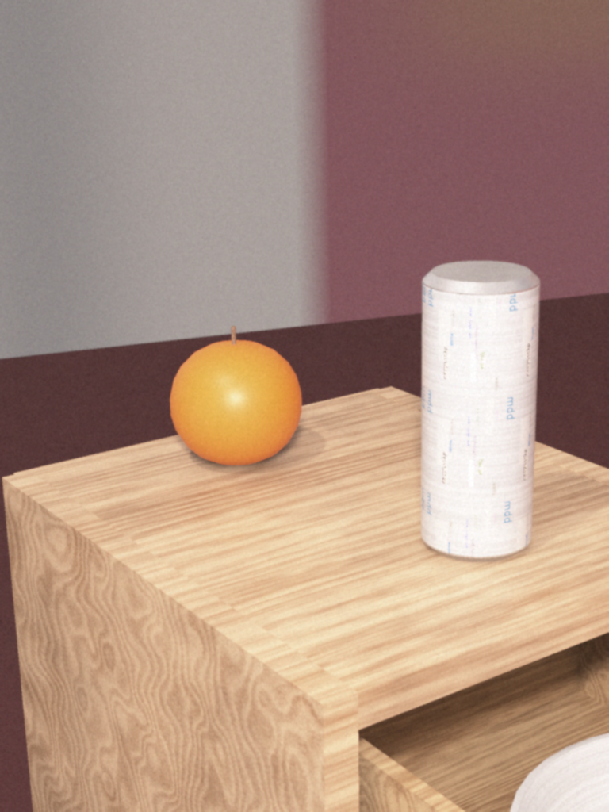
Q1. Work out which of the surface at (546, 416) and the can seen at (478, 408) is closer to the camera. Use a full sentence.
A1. Comparing the surface at (546, 416) and the can seen at (478, 408), the smaller distance from the camera belongs to the can seen at (478, 408).

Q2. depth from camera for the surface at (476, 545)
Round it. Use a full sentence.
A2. The distance between the lens and the surface at (476, 545) is 66 centimetres.

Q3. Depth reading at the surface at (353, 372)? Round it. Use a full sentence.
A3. Looking through the camera, the surface at (353, 372) is about 497 centimetres away.

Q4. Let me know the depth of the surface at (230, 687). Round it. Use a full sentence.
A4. The depth of the surface at (230, 687) is 60 centimetres.

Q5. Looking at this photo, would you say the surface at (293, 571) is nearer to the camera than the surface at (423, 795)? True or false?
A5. False.

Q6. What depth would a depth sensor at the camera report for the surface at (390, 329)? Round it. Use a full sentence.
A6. Seen from the camera, the surface at (390, 329) lies at a depth of 551 centimetres.

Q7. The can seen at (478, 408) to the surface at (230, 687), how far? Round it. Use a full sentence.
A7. In the real scene, the can seen at (478, 408) and the surface at (230, 687) are separated by 16 centimetres, point to point.

